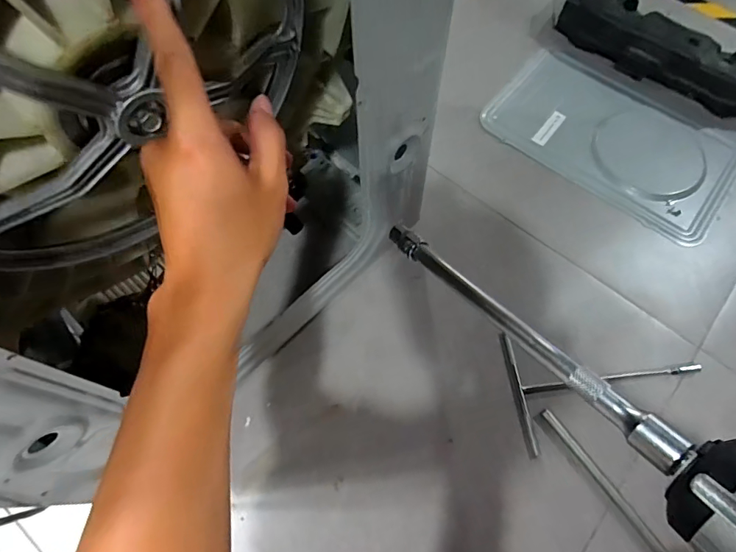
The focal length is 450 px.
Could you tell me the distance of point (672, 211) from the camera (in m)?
0.751

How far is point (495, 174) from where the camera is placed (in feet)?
2.564

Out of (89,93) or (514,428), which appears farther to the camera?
(514,428)

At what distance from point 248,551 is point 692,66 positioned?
1102mm

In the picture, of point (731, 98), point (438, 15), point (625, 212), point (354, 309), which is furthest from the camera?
point (731, 98)

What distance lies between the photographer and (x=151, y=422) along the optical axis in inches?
8.69

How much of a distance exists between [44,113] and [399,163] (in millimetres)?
314

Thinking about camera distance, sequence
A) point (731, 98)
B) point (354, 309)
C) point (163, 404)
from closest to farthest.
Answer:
point (163, 404)
point (354, 309)
point (731, 98)

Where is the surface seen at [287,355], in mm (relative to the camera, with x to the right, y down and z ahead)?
(-116, 119, 661)

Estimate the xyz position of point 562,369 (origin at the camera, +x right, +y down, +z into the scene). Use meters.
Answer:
(0.117, 0.056, 0.256)

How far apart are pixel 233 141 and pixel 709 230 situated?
82.5 centimetres

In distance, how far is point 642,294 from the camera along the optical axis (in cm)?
70.5

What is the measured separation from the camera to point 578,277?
27.68 inches

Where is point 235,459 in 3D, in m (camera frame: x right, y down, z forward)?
(-0.178, 0.251, 0.610)

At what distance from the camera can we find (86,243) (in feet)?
1.167

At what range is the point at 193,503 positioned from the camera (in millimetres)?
222

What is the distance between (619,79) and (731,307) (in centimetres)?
50.7

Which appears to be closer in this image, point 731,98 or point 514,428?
point 514,428

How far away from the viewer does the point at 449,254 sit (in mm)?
716

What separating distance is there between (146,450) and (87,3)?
217 millimetres

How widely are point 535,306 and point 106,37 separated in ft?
2.084

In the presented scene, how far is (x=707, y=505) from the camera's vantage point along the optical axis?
174 mm

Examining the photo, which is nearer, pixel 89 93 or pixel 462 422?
pixel 89 93
